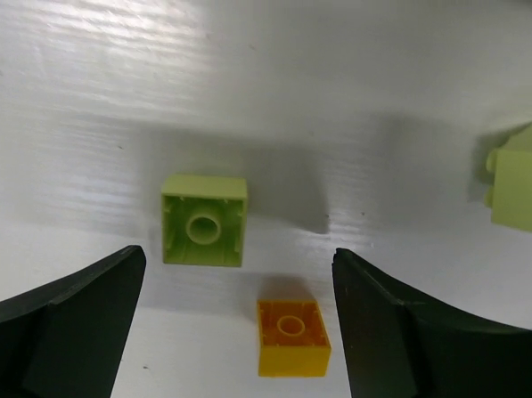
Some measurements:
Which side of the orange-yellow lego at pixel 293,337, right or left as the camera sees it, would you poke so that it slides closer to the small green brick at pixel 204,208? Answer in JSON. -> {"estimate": "right"}
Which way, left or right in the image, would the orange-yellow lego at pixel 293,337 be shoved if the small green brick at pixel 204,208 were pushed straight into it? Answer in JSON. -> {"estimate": "right"}
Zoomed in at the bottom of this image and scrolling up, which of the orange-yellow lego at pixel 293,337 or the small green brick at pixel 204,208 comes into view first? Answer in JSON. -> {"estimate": "the orange-yellow lego"}
